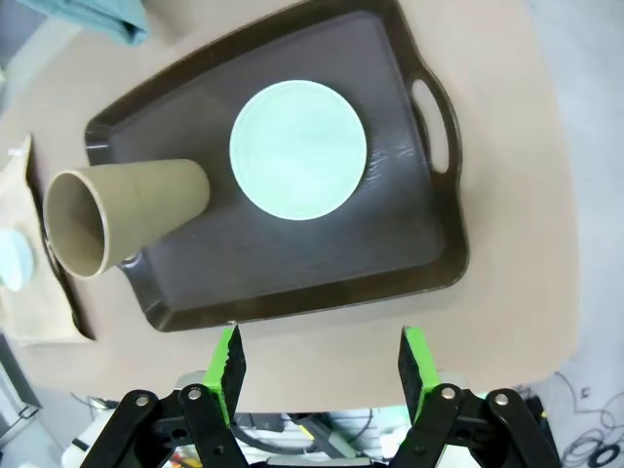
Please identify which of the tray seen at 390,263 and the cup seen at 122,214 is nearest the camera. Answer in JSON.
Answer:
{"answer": "cup"}
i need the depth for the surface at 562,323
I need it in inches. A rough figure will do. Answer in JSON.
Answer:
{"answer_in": 11}
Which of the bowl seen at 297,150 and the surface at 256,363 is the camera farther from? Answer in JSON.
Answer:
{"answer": "surface at 256,363"}
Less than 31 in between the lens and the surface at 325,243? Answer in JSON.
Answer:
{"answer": true}
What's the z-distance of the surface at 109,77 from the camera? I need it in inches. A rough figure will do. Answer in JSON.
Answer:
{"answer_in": 15}
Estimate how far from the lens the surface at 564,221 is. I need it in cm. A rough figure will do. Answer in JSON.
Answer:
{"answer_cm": 27}
